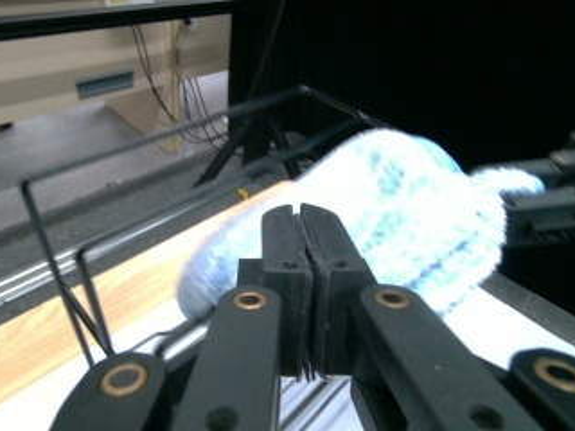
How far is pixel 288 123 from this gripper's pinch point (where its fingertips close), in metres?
1.57

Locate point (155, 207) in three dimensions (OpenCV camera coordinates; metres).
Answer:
(-0.499, -0.030, 1.435)

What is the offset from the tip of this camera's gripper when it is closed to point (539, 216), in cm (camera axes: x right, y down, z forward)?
(10.3, -0.7, 5.4)

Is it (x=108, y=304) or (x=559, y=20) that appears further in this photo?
(x=559, y=20)

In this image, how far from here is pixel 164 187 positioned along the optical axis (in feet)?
5.02

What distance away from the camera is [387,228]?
12.3 centimetres

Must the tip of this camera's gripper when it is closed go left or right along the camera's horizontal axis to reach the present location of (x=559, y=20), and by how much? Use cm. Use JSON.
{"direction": "right", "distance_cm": 62.8}

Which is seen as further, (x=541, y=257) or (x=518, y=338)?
(x=541, y=257)

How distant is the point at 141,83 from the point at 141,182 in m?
0.38

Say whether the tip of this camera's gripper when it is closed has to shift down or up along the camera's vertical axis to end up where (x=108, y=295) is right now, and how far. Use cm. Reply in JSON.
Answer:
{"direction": "down", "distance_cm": 8.7}

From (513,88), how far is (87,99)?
4.329 ft

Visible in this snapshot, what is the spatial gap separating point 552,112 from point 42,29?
1236 millimetres

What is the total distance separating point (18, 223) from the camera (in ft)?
4.13

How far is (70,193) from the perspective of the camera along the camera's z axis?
4.632 ft

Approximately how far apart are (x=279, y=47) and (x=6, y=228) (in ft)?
3.70

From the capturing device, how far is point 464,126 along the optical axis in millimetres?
1215

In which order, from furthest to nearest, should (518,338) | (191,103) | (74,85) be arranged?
(191,103) > (74,85) > (518,338)

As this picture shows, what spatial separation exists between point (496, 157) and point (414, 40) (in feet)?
1.39

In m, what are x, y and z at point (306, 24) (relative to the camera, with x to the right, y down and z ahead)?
(0.062, -0.660, 1.350)

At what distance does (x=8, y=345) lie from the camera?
376mm

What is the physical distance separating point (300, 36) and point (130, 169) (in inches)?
33.52

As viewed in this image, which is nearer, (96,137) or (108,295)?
(108,295)

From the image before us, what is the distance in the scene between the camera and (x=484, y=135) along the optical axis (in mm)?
1186

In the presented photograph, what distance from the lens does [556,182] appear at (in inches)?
7.54

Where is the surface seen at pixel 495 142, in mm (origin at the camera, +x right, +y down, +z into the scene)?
(597, -211, 1176)

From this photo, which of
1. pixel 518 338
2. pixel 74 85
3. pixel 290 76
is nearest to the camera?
pixel 518 338

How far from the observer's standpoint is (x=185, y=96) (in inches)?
64.51
